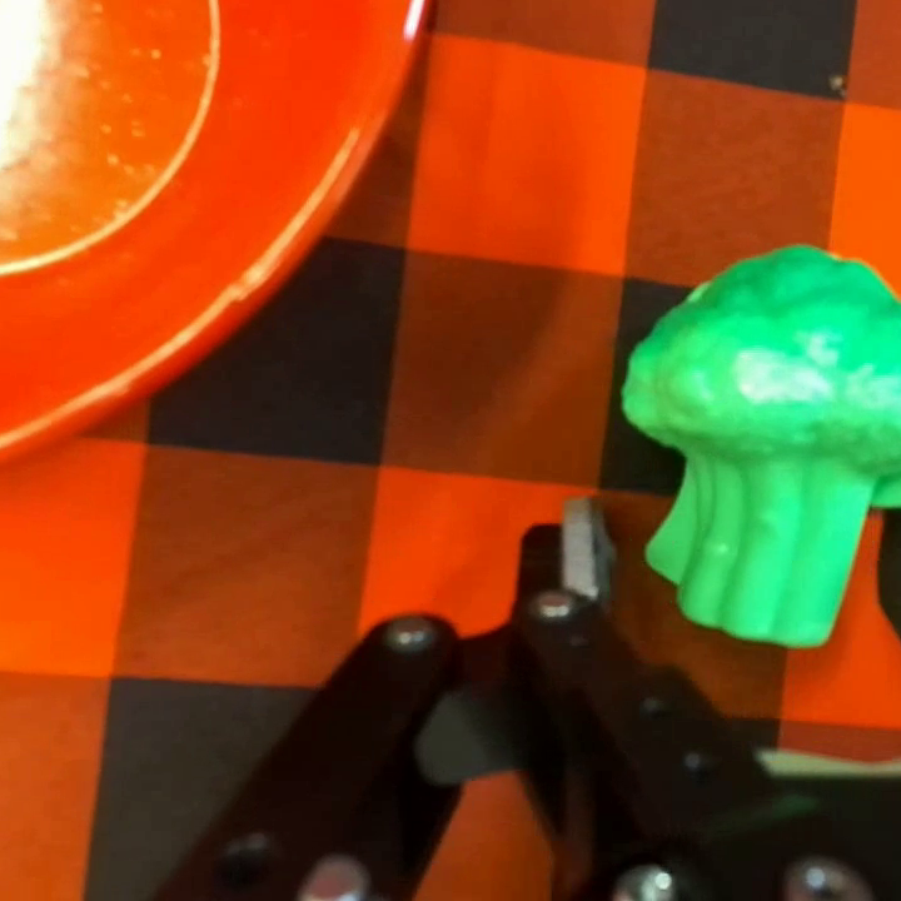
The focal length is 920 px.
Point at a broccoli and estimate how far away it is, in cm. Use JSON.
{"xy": [797, 383], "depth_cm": 12.1}
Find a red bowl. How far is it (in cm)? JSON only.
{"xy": [68, 164], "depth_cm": 16.1}
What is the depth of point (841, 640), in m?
0.18
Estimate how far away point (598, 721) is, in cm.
9.5
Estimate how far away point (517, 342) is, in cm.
17.5
